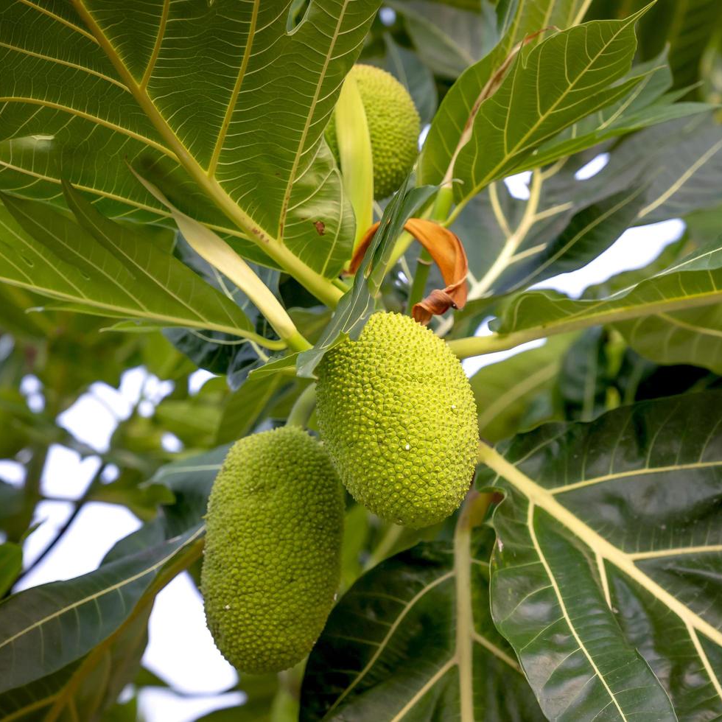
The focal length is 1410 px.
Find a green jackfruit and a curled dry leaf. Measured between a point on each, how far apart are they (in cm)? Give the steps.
Green jackfruit: pixel (272, 550), depth ≈ 94.9 cm
Curled dry leaf: pixel (443, 258), depth ≈ 99.2 cm
Offset across the image ≈ 23.0 cm
Depth offset = 99.2 - 94.9 = 4.3 cm
Straight-line distance = √(offset across the image² + depth offset²) = √(23.0² + 4.3²) = 23.4 cm
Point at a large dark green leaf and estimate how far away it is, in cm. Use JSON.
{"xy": [87, 264], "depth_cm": 95.8}
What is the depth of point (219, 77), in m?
0.909
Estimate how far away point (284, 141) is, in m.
0.941
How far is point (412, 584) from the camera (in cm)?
107.1
